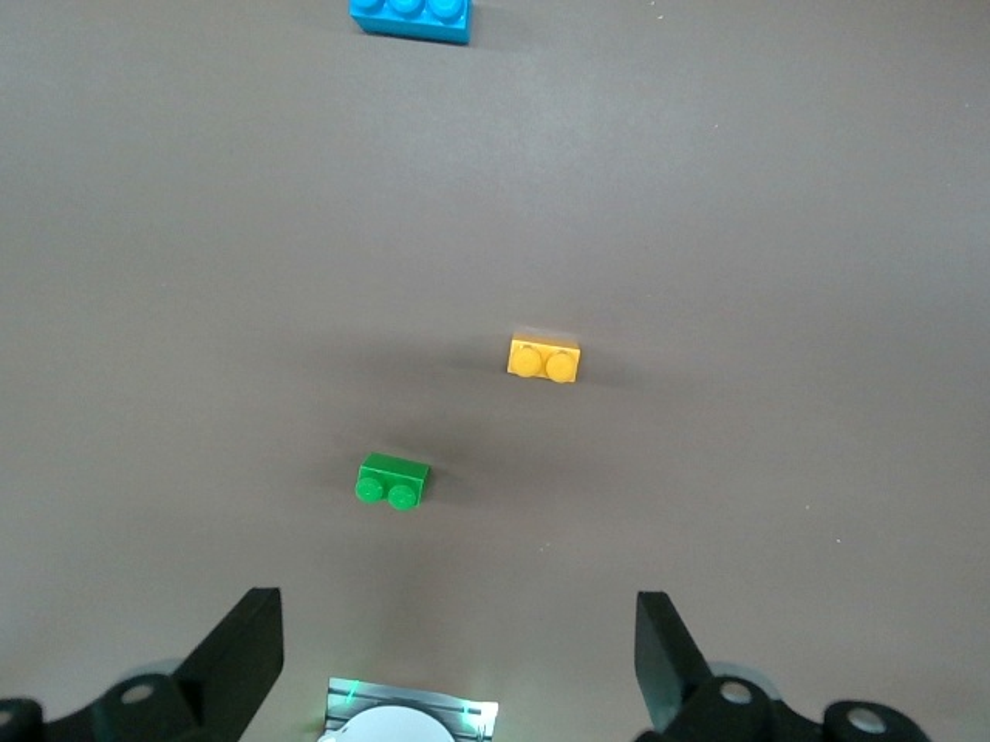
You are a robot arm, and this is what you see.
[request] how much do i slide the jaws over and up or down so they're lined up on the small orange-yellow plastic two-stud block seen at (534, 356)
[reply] 41 millimetres right and 48 millimetres up, roughly.
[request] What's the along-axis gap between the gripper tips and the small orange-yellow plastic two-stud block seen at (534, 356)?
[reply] Something like 385 millimetres.
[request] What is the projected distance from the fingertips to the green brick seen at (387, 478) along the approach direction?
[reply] Around 416 millimetres to go.
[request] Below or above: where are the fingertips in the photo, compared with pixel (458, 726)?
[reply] The fingertips appear above pixel (458, 726) in the photo.
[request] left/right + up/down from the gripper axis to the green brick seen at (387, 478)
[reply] The gripper should go 100 millimetres left and 73 millimetres down.
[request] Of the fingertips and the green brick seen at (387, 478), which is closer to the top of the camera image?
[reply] The green brick seen at (387, 478) is closer to the top edge than the fingertips.
